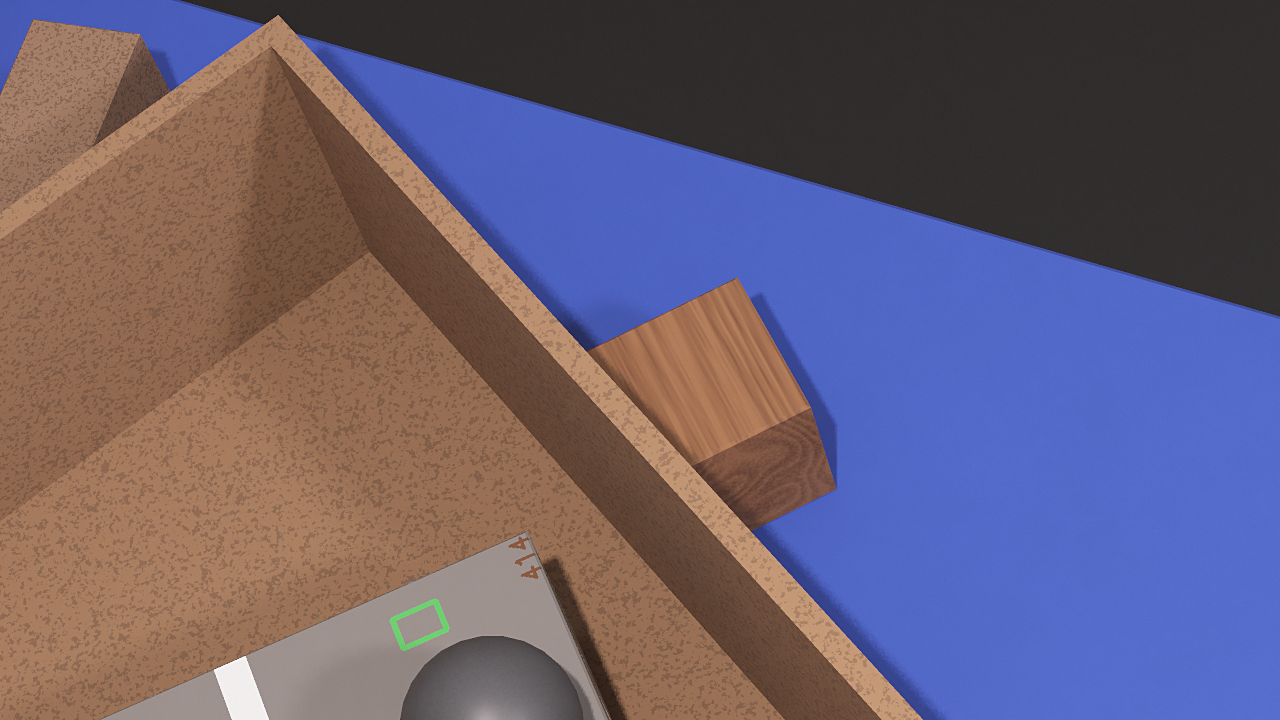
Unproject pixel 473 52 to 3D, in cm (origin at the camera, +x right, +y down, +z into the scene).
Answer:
(-9.2, -17.1, 208.5)

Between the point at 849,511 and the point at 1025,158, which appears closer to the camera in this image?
the point at 849,511

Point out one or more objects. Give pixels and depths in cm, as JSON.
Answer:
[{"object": "block", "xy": [724, 402], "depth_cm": 111.4}]

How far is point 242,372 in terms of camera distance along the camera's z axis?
121.3 cm

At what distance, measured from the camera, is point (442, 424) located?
1.188 m

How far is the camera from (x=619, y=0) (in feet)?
6.835

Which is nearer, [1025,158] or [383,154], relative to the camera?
[383,154]

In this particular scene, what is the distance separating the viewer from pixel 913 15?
6.691 feet

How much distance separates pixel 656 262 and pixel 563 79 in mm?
866

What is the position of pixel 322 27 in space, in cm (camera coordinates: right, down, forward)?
(-17.9, -18.7, 211.4)

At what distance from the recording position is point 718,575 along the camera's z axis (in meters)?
1.050

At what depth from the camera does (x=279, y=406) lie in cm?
120.4

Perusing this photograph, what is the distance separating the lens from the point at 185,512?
1.190 meters

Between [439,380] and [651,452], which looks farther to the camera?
[439,380]

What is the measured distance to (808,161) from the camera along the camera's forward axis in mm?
2004

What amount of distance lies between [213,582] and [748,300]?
0.193 metres

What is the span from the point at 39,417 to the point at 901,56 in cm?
92.8

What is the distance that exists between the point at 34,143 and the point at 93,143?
1.9 centimetres
